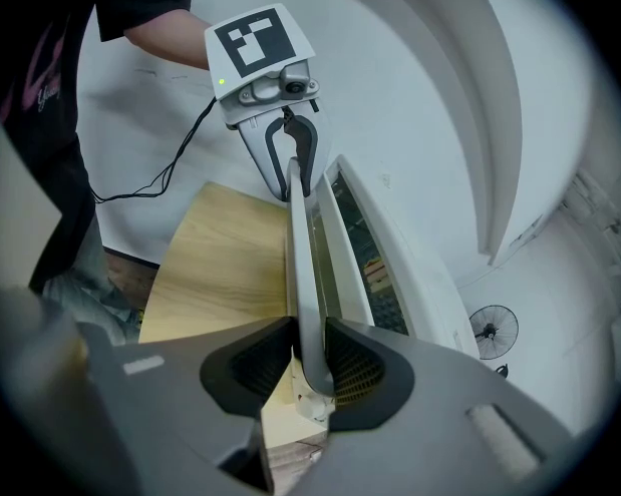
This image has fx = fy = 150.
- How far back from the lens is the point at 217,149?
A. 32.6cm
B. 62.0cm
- A
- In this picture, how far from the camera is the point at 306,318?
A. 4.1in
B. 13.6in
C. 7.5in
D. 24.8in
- A
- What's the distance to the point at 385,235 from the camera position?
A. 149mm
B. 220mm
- A
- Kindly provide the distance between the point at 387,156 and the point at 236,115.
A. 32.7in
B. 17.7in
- B
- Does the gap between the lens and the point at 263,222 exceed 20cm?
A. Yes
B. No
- A
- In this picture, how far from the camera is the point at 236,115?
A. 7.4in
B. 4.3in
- B
